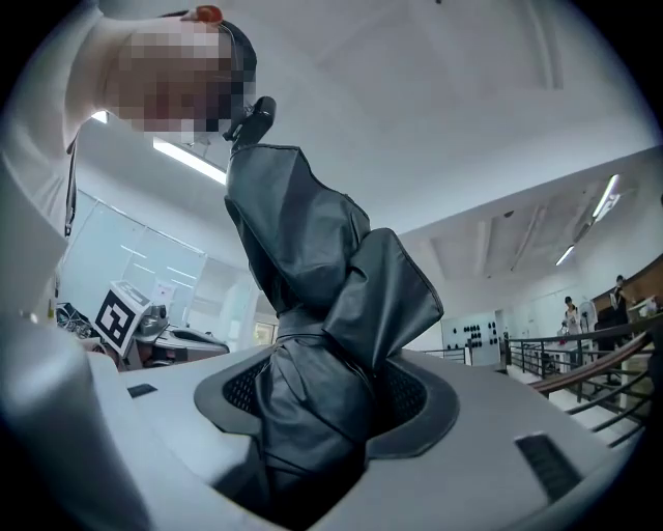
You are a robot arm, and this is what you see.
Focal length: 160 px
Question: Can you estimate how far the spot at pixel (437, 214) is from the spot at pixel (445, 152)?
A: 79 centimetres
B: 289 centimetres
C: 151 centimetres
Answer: A: 79 centimetres

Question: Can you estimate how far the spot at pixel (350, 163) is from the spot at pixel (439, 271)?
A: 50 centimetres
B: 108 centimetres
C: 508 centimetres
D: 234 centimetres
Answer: C: 508 centimetres

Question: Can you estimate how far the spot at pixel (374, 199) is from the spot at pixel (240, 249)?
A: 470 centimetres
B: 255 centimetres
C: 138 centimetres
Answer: B: 255 centimetres

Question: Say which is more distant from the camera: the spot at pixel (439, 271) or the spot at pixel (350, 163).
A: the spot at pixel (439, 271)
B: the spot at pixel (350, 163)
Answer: A: the spot at pixel (439, 271)

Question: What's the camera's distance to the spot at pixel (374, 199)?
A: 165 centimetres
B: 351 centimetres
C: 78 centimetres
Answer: A: 165 centimetres

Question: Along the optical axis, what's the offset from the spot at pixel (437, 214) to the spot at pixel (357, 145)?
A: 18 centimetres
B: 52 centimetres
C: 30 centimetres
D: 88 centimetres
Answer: D: 88 centimetres

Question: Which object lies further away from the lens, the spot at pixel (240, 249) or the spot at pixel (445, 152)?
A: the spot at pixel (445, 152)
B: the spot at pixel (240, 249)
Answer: B: the spot at pixel (240, 249)

